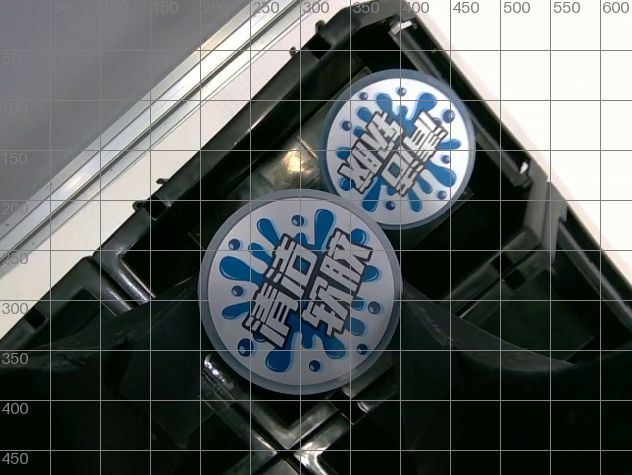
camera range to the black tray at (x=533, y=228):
15.8cm
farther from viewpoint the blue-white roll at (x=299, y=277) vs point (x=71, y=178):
point (x=71, y=178)
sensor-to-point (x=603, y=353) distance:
23.5cm
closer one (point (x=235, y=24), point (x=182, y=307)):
point (x=182, y=307)
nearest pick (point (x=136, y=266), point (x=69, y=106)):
point (x=136, y=266)
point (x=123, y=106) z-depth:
24.8cm
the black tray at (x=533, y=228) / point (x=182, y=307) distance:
13.8cm
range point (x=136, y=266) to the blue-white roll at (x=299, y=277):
8.2cm
